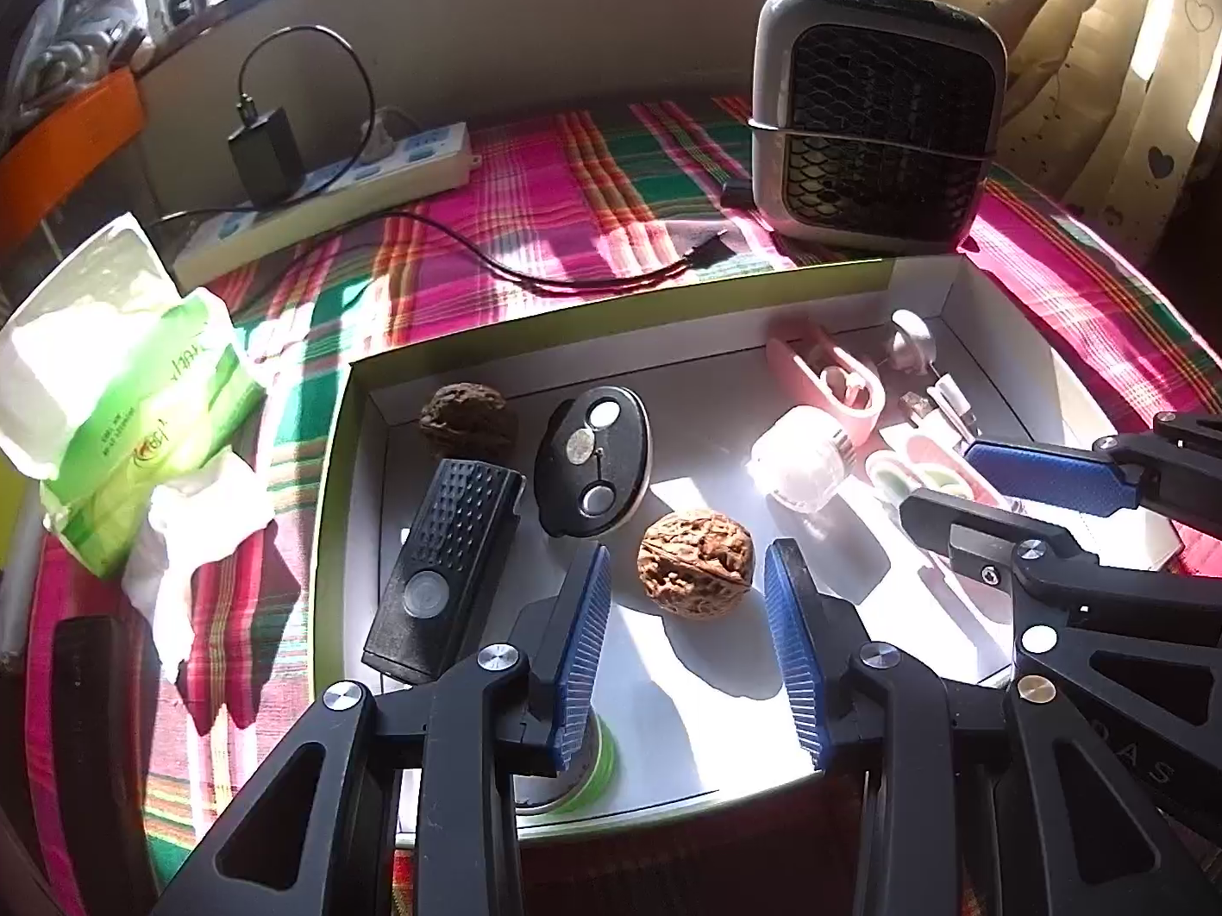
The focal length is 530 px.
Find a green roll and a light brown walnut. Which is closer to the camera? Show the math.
Green roll: at (592, 773), depth: about 8.7 cm
Light brown walnut: at (697, 565), depth: about 12.4 cm
Compare the depths: 8.7 < 12.4
Answer: green roll
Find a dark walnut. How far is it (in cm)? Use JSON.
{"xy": [468, 420], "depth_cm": 15.0}
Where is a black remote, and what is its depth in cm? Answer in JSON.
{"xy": [449, 557], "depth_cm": 12.4}
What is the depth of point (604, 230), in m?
0.263
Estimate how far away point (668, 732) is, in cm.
11.8
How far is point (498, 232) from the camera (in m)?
0.263
